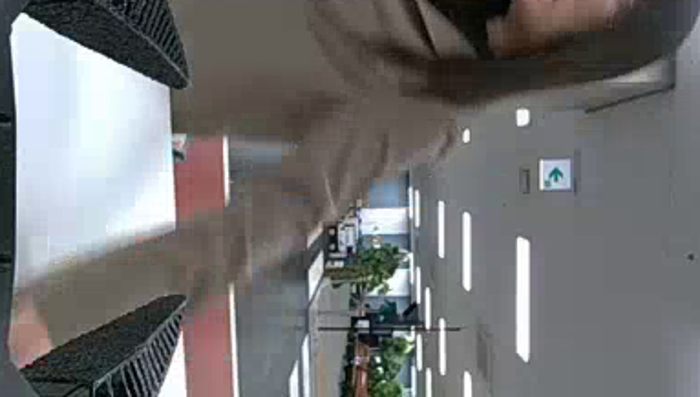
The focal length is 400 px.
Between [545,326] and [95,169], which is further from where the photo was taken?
[545,326]

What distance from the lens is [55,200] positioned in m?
0.43

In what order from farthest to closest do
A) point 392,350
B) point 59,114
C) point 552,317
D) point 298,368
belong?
point 392,350 → point 298,368 → point 552,317 → point 59,114

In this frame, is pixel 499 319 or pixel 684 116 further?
pixel 499 319

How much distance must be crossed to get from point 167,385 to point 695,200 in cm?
235.2

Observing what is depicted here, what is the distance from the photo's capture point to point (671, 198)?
2.05 meters

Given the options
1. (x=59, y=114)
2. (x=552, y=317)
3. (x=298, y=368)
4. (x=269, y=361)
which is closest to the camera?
(x=59, y=114)

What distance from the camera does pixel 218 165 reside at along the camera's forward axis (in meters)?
3.04

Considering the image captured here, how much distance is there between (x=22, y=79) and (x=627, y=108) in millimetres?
2857

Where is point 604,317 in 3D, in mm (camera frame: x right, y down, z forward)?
(1735, 811, 2707)

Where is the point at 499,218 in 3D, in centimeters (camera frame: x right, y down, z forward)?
(185.0, 24.7, 490.1)

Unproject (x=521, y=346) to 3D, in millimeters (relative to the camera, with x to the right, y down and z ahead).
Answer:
(1802, 1554, 4173)

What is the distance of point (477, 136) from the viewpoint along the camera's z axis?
229.26 inches

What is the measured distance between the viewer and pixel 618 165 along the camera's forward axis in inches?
97.90

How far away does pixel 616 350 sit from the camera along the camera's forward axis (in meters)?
2.56

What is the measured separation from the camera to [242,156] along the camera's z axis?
3575mm

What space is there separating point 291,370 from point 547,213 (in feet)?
12.42

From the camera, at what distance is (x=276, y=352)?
184.90 inches

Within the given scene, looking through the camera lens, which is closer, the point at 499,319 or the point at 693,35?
the point at 693,35

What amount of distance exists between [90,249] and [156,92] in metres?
0.27

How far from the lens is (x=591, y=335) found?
287.0 centimetres

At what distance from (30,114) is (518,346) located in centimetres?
468.8

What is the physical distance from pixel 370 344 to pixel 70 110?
12977 millimetres
